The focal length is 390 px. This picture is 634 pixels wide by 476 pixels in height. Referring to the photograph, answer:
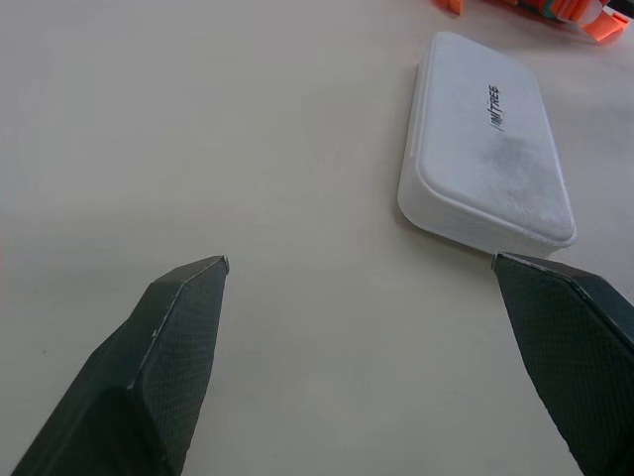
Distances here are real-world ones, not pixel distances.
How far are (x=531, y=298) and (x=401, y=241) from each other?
0.099 meters

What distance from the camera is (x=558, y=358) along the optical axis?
0.242 feet

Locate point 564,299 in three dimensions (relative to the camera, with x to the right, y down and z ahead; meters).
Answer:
(0.047, 0.011, 0.073)

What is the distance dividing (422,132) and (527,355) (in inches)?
4.94

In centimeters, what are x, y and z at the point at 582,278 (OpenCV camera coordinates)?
(5.0, 0.7, 7.3)

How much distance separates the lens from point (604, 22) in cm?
40.5

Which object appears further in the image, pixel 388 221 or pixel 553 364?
pixel 388 221

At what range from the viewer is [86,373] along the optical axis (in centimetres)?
5.8

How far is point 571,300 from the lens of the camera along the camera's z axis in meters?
0.071

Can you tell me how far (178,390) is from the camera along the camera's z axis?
66 mm

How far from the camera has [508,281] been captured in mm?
94

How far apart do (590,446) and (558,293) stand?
0.087 feet

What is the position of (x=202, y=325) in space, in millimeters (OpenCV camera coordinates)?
(-23, 18, 80)

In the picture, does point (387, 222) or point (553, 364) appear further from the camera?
point (387, 222)

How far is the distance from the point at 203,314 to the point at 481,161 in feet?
0.496

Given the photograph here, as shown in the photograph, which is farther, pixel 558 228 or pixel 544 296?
pixel 558 228

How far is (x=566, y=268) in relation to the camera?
0.261ft

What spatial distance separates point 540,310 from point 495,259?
2.3cm

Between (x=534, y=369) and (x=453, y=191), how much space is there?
96mm

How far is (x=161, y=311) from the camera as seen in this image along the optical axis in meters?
0.066

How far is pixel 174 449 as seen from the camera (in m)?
0.064
